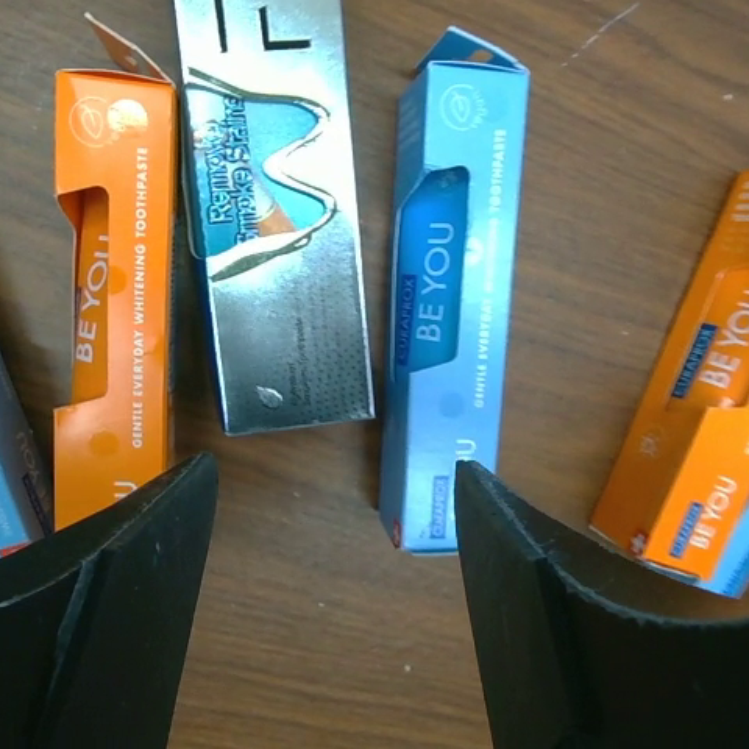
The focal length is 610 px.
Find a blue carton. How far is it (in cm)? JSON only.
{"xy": [461, 116], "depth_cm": 18.5}
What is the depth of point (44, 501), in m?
0.202
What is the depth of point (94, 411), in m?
0.180
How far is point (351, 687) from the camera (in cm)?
25.2
